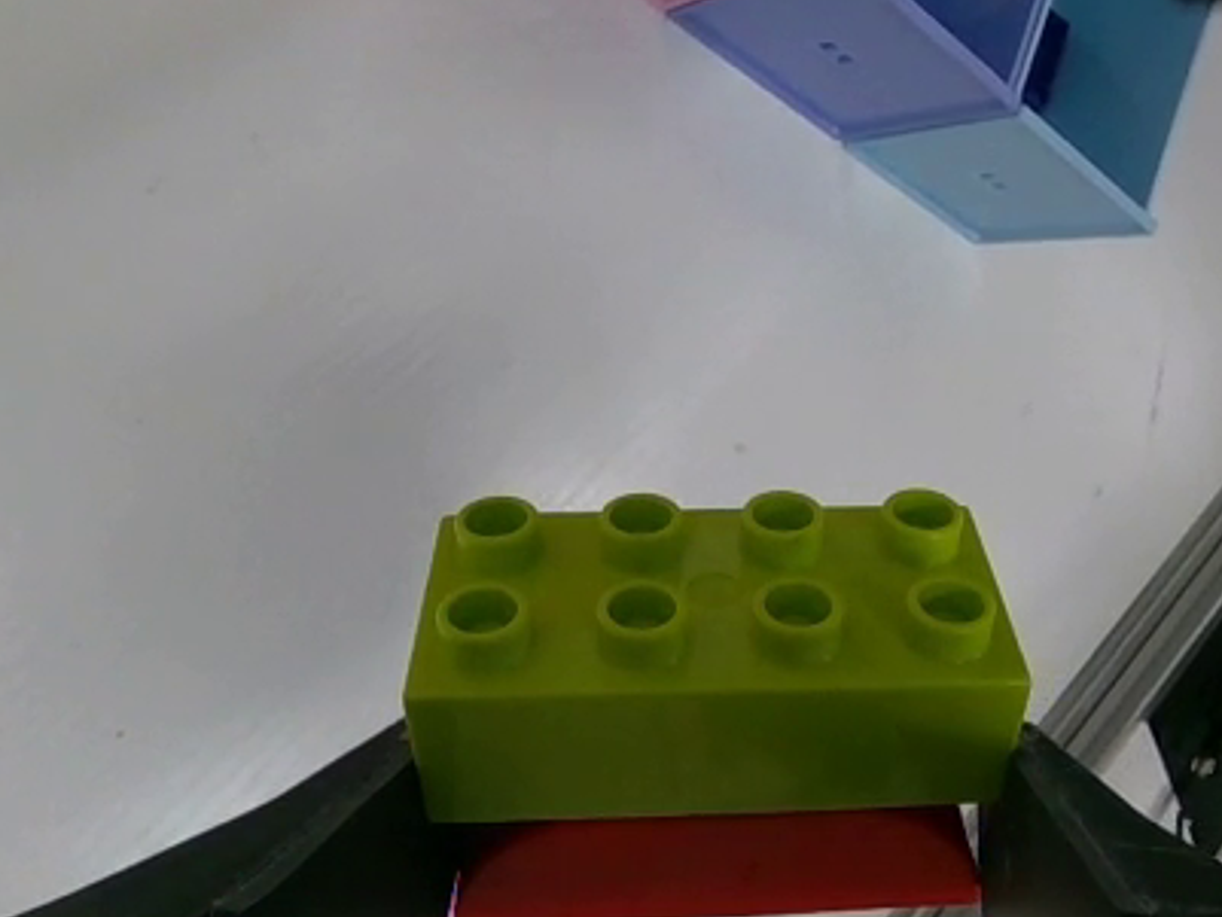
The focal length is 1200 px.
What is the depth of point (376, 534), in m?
0.316
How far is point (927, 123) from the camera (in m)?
0.355
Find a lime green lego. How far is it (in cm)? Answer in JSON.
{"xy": [638, 656], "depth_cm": 12.1}
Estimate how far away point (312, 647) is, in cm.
31.1
